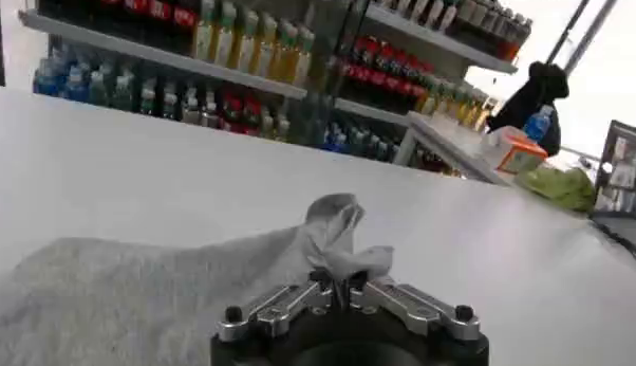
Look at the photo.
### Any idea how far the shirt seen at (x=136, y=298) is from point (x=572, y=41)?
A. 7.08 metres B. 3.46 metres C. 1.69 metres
B

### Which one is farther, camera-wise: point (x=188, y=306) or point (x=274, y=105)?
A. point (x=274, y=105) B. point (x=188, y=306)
A

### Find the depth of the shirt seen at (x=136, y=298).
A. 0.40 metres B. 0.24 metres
B

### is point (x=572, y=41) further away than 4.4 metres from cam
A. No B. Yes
A

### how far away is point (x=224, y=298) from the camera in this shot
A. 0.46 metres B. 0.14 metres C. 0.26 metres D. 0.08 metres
C

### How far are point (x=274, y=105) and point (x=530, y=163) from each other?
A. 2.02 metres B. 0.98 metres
B

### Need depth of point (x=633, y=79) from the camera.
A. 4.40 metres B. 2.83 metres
B

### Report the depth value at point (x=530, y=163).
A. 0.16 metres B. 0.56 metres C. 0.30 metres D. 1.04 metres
D

